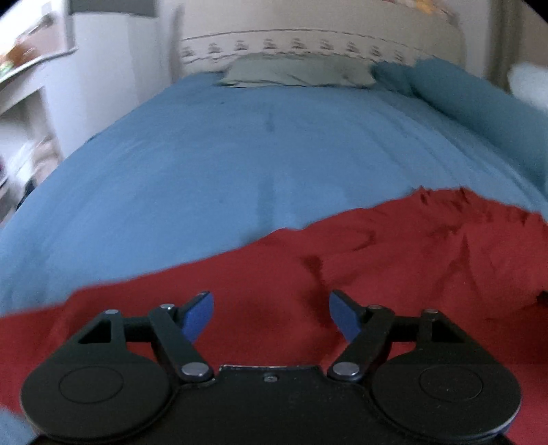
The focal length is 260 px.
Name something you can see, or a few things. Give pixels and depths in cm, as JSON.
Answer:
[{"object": "blue bedspread", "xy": [212, 164], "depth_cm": 37.1}, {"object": "grey-green pillow", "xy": [298, 70], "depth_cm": 88.5}, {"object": "headboard", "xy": [308, 41], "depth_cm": 105.7}, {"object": "red garment", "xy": [377, 260], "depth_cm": 22.5}]

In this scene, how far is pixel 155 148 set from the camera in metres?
0.423

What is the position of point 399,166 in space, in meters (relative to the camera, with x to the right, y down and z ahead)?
(0.220, -0.120, 0.375)

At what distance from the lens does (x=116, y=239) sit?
25.0cm

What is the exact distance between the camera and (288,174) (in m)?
0.345

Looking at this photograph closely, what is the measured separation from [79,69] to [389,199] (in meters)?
0.942

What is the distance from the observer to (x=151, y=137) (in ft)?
1.518

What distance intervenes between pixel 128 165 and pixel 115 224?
0.159 metres

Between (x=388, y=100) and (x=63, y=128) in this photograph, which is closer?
(x=63, y=128)

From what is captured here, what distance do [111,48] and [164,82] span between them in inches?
19.31

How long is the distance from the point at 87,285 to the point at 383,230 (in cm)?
31.1

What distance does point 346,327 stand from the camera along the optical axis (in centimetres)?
11.0

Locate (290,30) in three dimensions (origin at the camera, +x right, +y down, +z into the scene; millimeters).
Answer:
(121, -1096, 1021)

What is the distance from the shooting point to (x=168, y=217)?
0.913 ft

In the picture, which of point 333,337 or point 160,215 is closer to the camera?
point 333,337

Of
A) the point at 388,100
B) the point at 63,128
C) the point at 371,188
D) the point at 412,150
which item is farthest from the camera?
the point at 388,100

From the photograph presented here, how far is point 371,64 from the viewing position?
3.593ft

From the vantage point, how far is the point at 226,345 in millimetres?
172
